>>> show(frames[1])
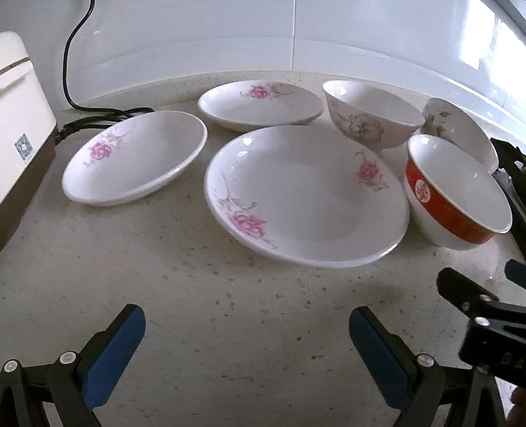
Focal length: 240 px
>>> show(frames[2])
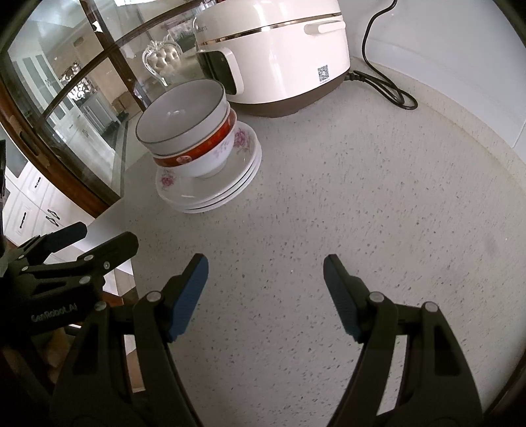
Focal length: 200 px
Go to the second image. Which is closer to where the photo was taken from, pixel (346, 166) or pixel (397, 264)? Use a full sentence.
Between pixel (346, 166) and pixel (397, 264), the lens is nearest to pixel (397, 264).
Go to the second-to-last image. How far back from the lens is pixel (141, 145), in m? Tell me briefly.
Looking through the camera, pixel (141, 145) is about 0.213 m away.
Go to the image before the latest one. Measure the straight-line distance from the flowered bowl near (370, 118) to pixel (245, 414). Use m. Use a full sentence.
Measured point to point, the flowered bowl near (370, 118) and pixel (245, 414) are 0.211 m apart.
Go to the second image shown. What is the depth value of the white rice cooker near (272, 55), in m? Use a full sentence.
From where the picture was taken, the white rice cooker near (272, 55) is about 0.196 m away.
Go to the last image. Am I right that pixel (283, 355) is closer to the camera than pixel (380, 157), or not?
yes
